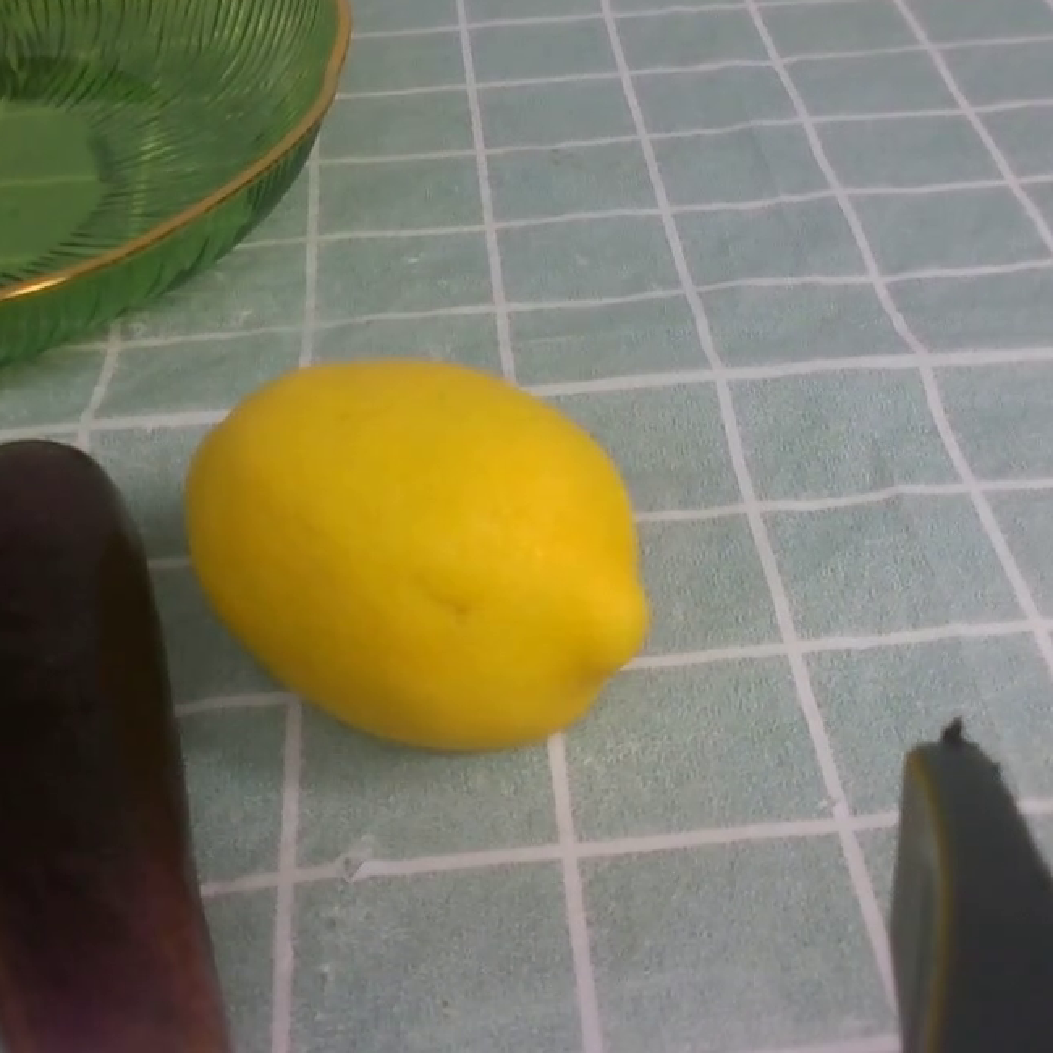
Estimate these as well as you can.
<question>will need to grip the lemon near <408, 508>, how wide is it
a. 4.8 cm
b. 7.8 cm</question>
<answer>b.</answer>
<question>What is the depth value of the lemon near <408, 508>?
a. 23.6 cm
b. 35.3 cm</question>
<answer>a.</answer>
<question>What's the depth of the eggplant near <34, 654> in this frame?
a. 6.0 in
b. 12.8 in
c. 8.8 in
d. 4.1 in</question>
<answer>c.</answer>
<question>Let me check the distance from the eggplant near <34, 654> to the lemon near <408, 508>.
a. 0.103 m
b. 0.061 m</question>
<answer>b.</answer>
